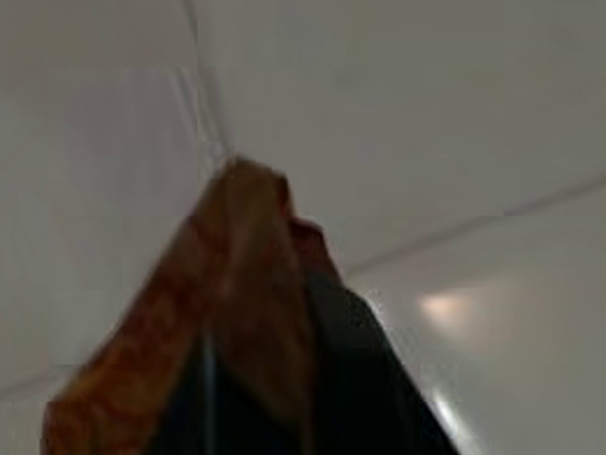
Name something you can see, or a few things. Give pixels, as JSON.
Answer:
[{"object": "brown wrapper", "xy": [128, 437]}]

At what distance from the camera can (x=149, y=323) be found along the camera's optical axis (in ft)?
0.433

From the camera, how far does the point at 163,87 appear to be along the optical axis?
0.705 metres

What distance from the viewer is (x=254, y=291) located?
0.333ft

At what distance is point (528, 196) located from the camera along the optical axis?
89.0cm

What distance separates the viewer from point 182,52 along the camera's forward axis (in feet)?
2.285

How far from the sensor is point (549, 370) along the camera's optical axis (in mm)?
1010

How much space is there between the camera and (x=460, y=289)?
0.909 meters

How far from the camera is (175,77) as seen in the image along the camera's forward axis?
27.75 inches

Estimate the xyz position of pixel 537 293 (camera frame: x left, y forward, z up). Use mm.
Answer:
(-228, 946, -63)
